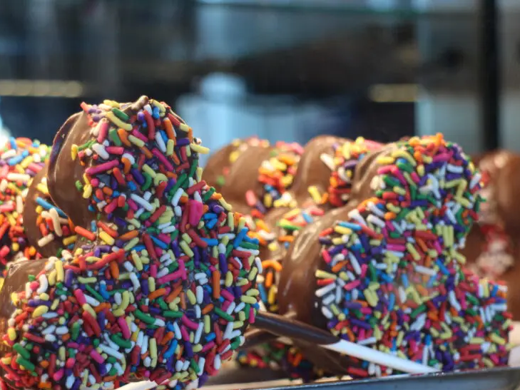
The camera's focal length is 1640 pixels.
From where the picture was taken, the chocolate covered treat at [128, 265] is about 500 mm away.
In reality, the white lollipop stick at [335, 342] is 4 mm wide.
